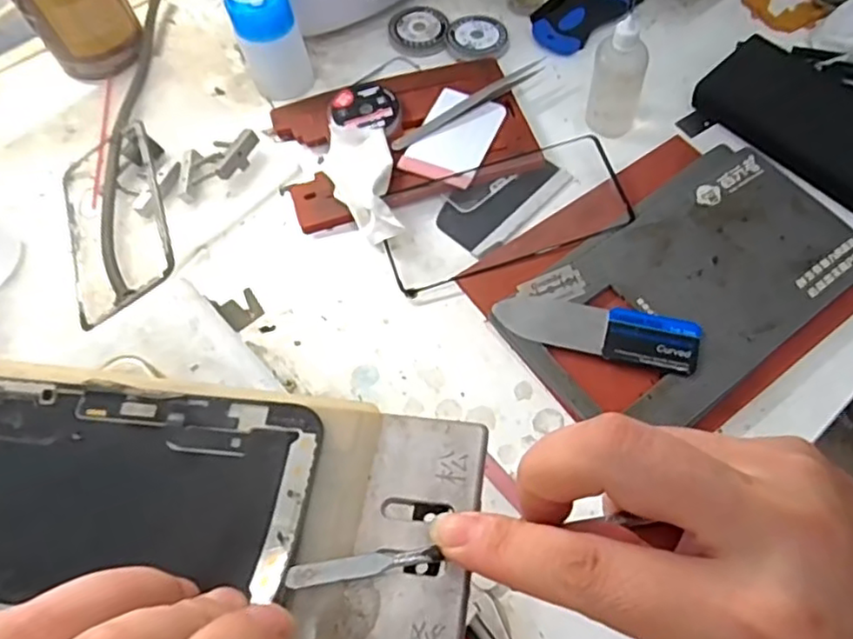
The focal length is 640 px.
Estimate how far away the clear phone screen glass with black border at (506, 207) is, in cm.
41.9
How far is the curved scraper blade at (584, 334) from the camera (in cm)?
38.2
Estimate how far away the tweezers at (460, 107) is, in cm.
45.3
